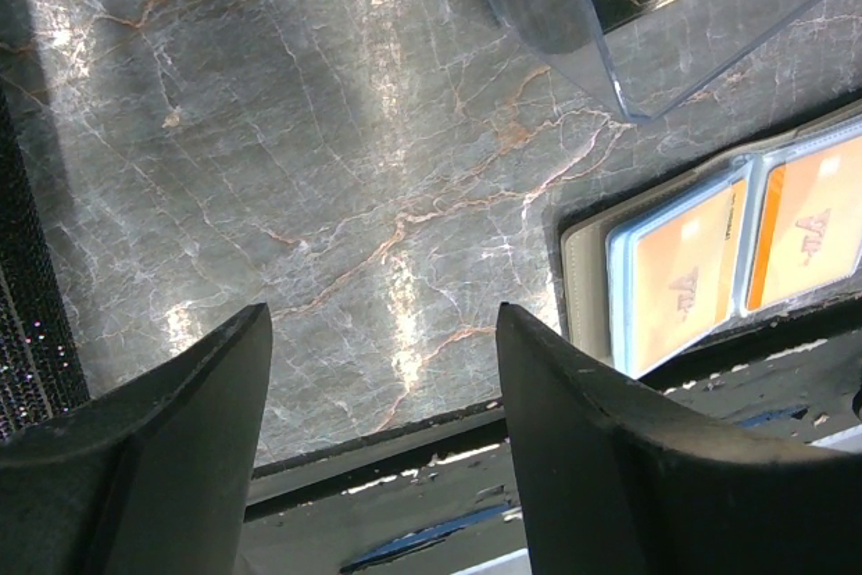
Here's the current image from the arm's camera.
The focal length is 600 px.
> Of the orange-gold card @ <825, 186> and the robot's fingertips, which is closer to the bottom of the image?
The robot's fingertips are nearer the bottom of the image than the orange-gold card @ <825, 186>.
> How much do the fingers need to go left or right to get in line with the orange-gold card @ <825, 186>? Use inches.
Looks like 7.1 in to the right.
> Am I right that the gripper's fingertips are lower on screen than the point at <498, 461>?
No.
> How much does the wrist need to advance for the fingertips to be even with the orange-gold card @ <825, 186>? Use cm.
Something like 9.1 cm.
